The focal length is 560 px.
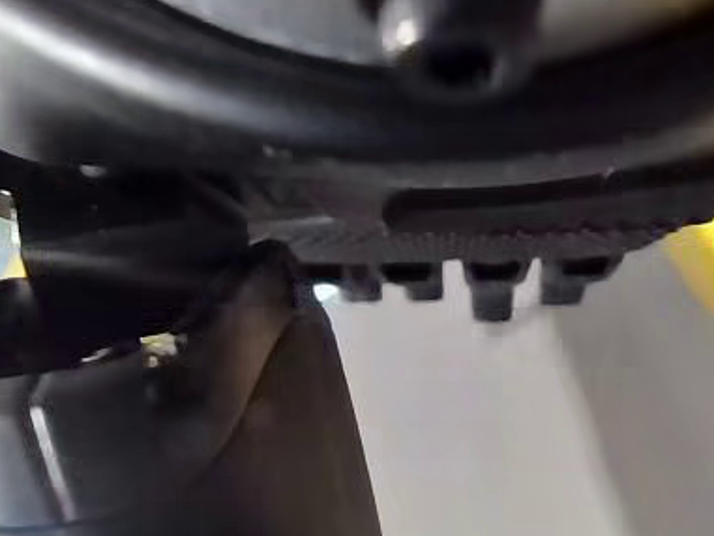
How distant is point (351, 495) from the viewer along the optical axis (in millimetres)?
78

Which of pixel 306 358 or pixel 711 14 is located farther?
pixel 306 358

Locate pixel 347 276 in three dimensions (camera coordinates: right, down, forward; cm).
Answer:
(-0.1, 0.2, 9.4)

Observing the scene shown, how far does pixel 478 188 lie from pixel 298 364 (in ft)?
0.103

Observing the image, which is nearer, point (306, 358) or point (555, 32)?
point (555, 32)

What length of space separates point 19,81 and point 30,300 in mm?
24

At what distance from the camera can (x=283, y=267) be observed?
0.074m

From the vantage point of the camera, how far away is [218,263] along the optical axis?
7.0cm

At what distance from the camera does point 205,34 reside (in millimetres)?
56

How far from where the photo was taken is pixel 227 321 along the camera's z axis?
0.205 ft

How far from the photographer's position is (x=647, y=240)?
0.075 m

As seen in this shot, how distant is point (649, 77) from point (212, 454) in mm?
57

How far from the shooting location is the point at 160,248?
0.224 ft

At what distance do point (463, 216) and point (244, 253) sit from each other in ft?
0.090

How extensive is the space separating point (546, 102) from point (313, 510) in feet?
0.176

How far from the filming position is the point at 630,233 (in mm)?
72

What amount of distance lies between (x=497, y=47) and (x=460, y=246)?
1.18 inches

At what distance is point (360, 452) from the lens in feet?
0.294

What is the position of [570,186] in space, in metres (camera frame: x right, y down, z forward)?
(0.024, -0.009, 0.065)

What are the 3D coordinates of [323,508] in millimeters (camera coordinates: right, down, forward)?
(-4, 31, 70)
